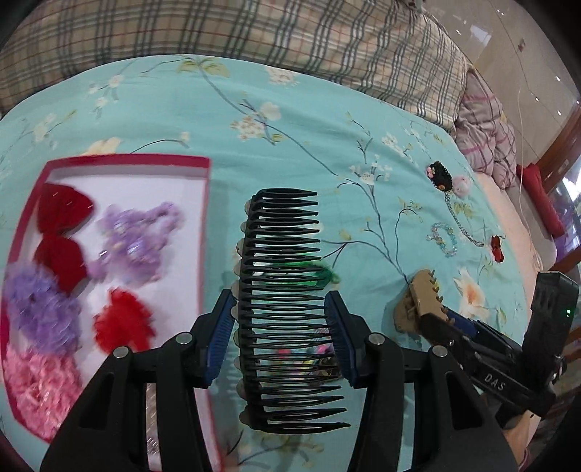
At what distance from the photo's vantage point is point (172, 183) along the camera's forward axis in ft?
0.682

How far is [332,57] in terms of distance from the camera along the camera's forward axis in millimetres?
332

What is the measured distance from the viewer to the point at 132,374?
5.7 cm

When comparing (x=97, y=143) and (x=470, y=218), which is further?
(x=470, y=218)

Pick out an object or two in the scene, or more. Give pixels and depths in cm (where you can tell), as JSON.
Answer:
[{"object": "red box", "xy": [123, 160], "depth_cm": 17.9}, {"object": "black hair comb", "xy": [286, 309]}]

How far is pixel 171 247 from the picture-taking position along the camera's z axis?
0.180 m

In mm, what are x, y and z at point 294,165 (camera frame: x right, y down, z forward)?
(18, -94, 274)

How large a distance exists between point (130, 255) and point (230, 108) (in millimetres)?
225

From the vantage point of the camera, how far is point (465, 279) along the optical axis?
0.840 feet

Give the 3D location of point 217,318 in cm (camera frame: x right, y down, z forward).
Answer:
(-2.7, 3.5, 9.1)

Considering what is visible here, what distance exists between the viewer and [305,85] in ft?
1.072

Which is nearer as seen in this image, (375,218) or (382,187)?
(375,218)

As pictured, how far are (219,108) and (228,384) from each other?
308mm

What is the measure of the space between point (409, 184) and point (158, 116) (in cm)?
37.6

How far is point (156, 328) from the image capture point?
0.147 metres

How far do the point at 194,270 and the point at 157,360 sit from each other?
122 mm

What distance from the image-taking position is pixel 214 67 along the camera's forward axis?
25.7 cm
